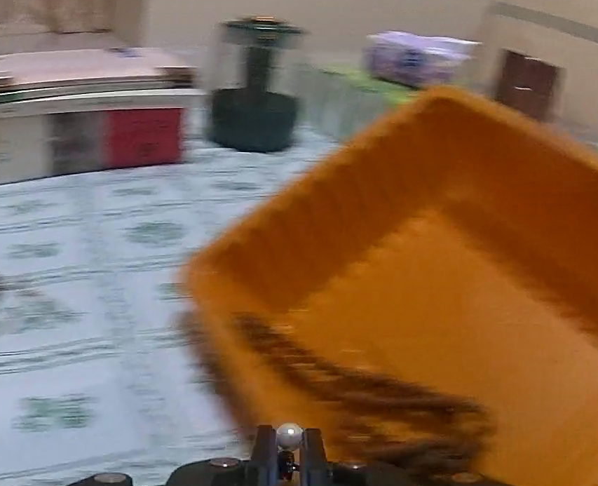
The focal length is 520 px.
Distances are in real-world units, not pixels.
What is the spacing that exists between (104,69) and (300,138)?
11.17 inches

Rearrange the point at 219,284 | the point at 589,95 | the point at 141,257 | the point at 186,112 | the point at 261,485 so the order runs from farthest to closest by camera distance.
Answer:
the point at 589,95
the point at 186,112
the point at 141,257
the point at 219,284
the point at 261,485

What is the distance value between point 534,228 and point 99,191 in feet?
1.215

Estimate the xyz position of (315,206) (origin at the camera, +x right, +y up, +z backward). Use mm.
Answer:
(10, 22, -312)

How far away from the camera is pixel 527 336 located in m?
0.254

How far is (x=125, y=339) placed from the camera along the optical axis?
0.933 feet

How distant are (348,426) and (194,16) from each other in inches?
51.87

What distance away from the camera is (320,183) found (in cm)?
30.9

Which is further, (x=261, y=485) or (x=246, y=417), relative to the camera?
(x=246, y=417)

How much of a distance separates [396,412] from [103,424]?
0.144m

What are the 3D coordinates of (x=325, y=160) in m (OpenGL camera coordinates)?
(0.016, 0.050, -0.314)

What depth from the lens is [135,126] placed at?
0.521 m

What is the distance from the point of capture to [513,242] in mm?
295

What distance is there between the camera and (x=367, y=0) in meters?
1.513

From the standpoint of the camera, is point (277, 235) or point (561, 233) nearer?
point (561, 233)

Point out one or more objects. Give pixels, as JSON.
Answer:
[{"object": "pearl earring", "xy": [287, 437]}]

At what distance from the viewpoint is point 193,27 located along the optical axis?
1323 millimetres

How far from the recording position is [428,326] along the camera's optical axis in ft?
0.927
